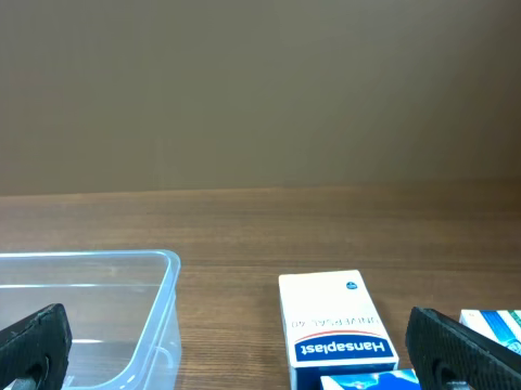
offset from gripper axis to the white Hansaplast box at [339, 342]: Right by 7.1 centimetres and down by 14.8 centimetres.
